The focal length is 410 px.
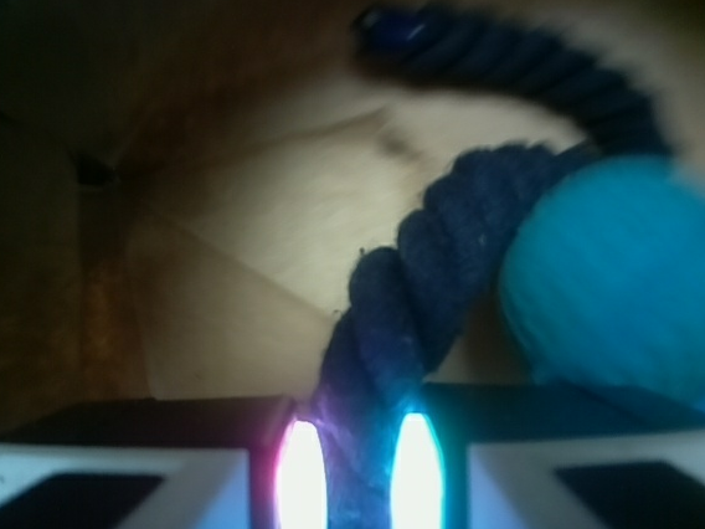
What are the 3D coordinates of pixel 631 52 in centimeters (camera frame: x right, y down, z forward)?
(8.9, -6.8, 12.5)

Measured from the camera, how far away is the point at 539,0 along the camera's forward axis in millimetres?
129

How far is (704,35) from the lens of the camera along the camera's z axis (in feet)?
0.403

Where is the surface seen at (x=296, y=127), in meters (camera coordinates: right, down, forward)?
(-0.019, -0.046, 0.137)

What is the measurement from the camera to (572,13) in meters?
0.128

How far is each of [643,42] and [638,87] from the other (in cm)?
1.8

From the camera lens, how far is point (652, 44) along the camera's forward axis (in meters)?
0.125

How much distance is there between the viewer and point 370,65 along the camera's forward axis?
13.7 cm

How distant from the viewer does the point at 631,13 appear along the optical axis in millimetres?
126

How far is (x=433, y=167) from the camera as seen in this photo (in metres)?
0.131

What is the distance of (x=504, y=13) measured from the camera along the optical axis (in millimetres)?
130

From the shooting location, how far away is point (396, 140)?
0.437 feet

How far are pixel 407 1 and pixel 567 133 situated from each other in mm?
67

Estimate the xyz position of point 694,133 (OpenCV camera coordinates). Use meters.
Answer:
(0.107, -0.041, 0.122)
